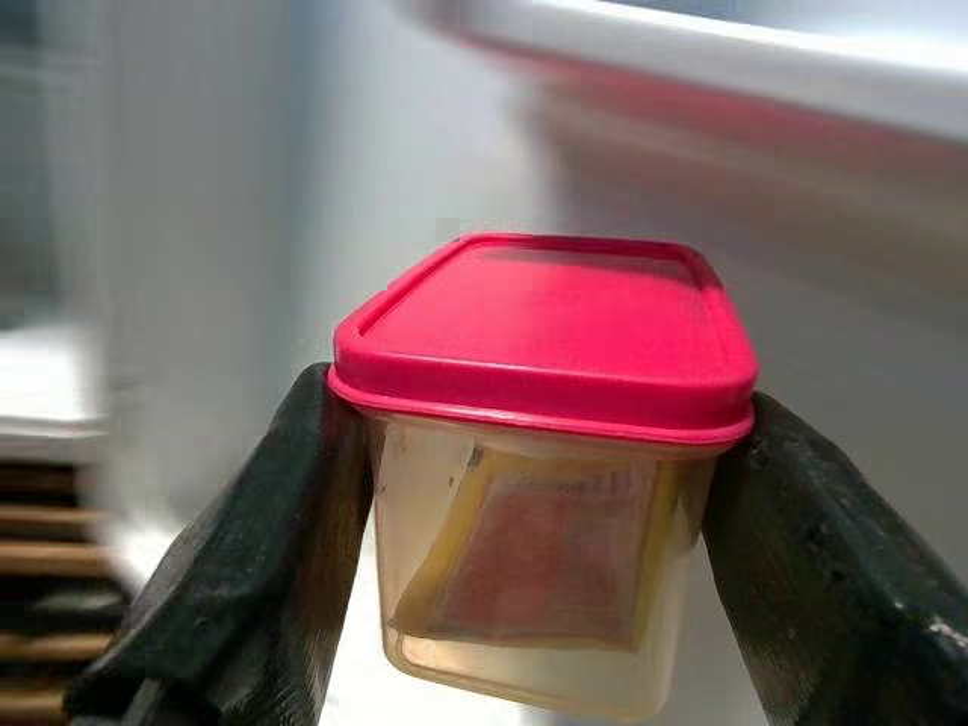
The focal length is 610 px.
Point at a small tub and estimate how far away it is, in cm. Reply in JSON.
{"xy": [552, 386], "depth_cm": 7.4}
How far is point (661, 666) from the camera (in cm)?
10.3
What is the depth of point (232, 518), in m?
0.062
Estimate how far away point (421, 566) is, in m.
0.099
